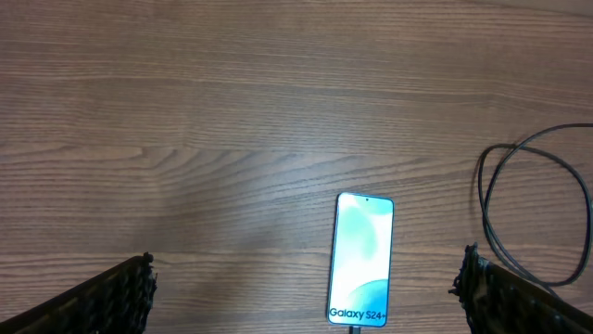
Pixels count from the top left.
gripper tip distance to the phone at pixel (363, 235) (cm) = 30
